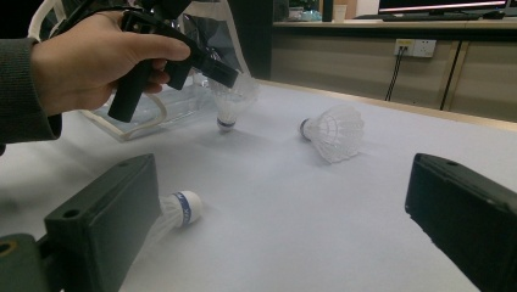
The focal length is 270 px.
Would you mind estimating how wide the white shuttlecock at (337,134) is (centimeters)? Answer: Looks like 6.1cm.
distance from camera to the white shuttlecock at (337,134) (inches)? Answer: 12.0in from the camera.
